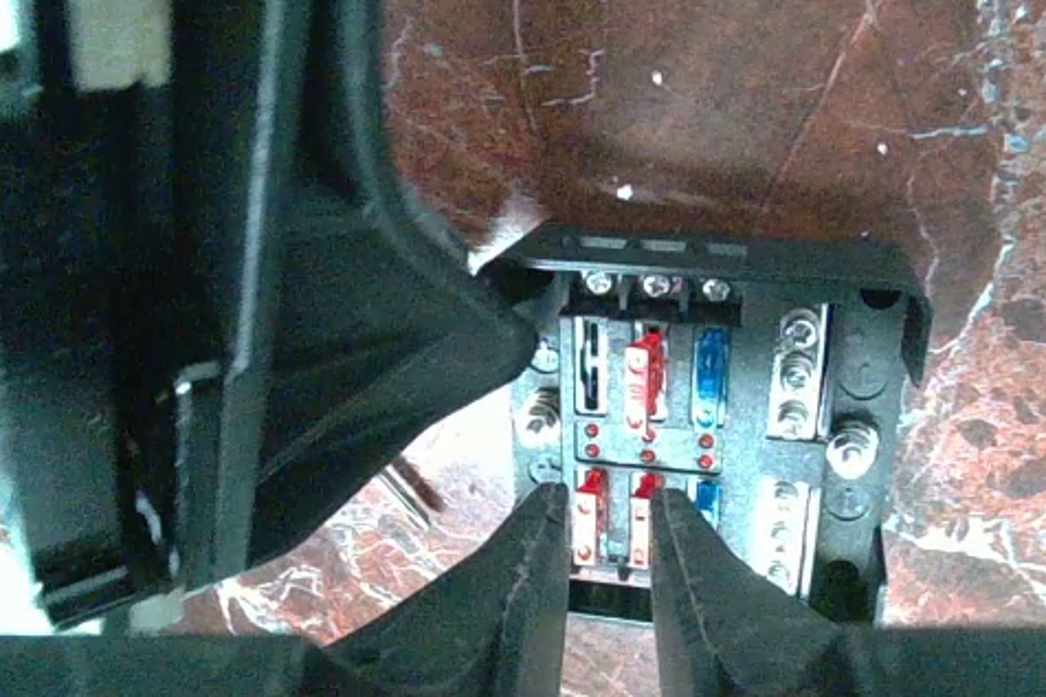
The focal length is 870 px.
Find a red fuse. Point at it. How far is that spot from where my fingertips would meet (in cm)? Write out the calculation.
Where the fingertips would meet: pixel (581, 501), depth ≈ 14.9 cm
Red fuse: pixel (644, 357), depth ≈ 17.6 cm
Ahead = object depth − fingertip depth = 17.6 − 14.9 = 2.7 cm
Right of the fingertips ≈ 1.2 cm
Down from the fingertips ≈ -2.6 cm
Distance = √(ahead² + right² + down²) = √(2.7² + 1.2² + (-2.6)²) = 3.9 cm
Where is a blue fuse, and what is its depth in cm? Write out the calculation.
Pixel: (708, 379)
Opposite edges: (708, 428), (712, 329)
Apparent span = √((712 − 708)² + (428 − 329)²) = 99 px
Physical span ≈ 2.1 cm
Distance = focal length × physical span / apparent span = 870 × 2.1 / 99 = 18.5 cm
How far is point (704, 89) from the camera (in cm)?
17.9
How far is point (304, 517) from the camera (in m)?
0.142
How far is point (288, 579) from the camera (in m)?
0.258
